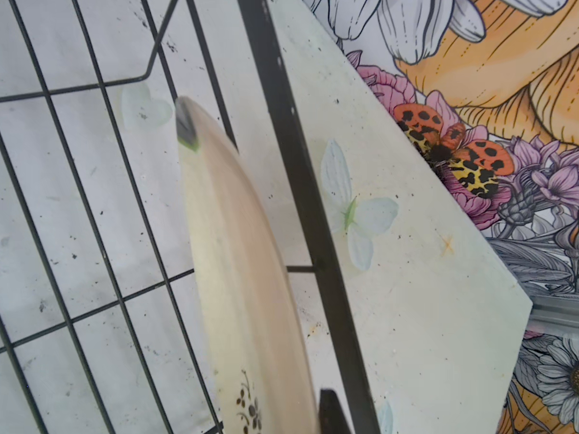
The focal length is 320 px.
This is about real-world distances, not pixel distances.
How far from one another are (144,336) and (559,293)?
539 millimetres

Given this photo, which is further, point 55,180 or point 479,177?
point 479,177

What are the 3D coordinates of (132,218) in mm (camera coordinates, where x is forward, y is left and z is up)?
(215, 101, -1)

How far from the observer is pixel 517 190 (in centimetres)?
34.3

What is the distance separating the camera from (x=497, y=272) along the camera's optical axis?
411 mm

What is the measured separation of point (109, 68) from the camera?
21.6cm

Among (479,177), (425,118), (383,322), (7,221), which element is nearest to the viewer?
(7,221)

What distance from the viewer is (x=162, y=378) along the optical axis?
21.7 cm

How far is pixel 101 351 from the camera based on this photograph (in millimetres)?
202

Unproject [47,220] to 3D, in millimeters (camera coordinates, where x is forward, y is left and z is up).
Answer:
(195, 139, -2)

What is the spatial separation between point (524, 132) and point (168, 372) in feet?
1.148

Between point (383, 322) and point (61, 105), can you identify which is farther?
point (383, 322)

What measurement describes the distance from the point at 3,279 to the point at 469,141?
38.9cm

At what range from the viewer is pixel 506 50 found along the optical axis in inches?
9.63

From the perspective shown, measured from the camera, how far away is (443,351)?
35.3cm

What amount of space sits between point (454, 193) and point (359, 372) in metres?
0.369

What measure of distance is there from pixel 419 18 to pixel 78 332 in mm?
324

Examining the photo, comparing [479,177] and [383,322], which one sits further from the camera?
[479,177]

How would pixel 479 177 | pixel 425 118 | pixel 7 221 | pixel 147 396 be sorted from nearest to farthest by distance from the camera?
1. pixel 7 221
2. pixel 147 396
3. pixel 425 118
4. pixel 479 177

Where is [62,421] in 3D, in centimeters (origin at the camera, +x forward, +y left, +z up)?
(19.1, 13.1, -11.1)

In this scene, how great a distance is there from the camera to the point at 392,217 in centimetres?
33.0

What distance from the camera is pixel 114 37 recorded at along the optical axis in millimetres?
220

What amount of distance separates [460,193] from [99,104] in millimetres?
389
